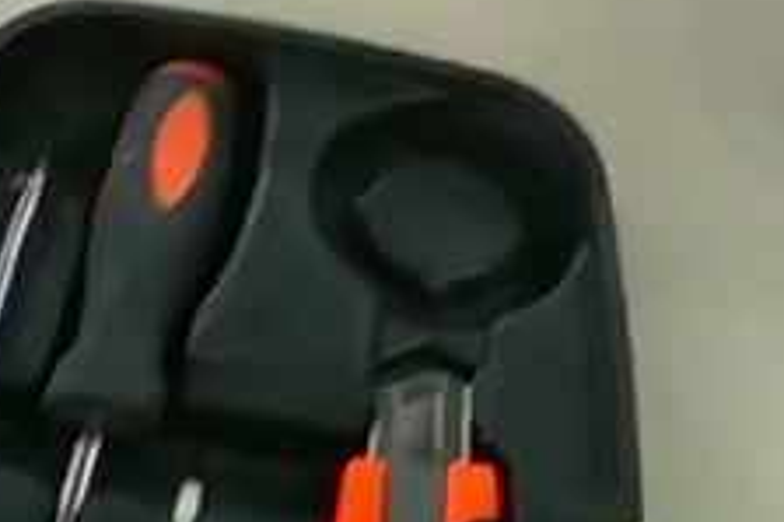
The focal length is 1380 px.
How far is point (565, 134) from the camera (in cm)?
28.9
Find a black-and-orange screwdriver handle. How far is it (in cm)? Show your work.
Location: (162, 204)
Edge pixels: (94, 232), (208, 263)
Span in pixels = sqrt((208 - 94)^2 + (263 - 232)^2) = 118 px
Physical span: about 2.3 cm
Depth = focal length * physical span / span in pixels = 1380 * 2.3 / 118 = 26.9 cm
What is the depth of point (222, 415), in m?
0.248
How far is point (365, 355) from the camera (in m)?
0.255
